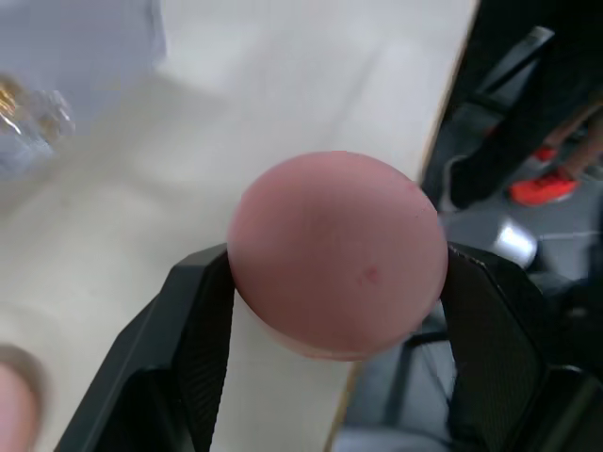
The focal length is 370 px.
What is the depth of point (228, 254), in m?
0.084
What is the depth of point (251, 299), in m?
0.078
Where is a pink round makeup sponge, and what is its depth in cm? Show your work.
Pixel: (337, 250)
Edges: (262, 176), (414, 328)
Span in the image = √((414 - 262)² + (328 - 176)²) = 215 px
True span ≈ 4.8 cm
Distance from the camera = focal length · true span / span in the image = 370 · 4.8 / 215 = 8.3 cm
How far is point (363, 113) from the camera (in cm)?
27.1
